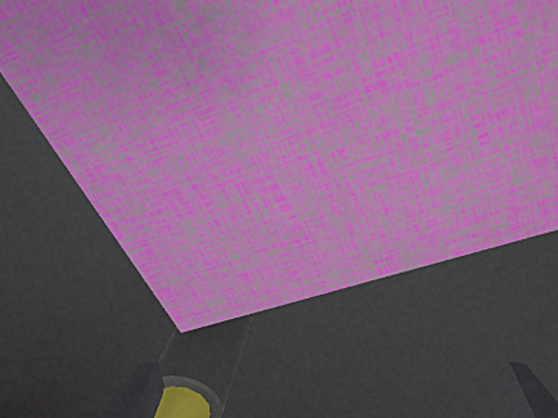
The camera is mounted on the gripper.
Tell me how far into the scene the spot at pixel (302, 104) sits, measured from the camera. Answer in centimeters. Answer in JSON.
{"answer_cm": 35.1}
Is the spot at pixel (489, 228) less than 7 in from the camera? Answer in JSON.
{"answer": false}
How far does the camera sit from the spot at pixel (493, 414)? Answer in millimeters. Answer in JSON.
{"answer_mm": 1317}
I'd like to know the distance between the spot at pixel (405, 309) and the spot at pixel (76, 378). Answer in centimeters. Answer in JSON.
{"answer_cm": 105.6}
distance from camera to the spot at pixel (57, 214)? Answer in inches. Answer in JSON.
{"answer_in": 47.7}
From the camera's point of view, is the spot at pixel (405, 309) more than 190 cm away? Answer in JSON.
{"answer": false}
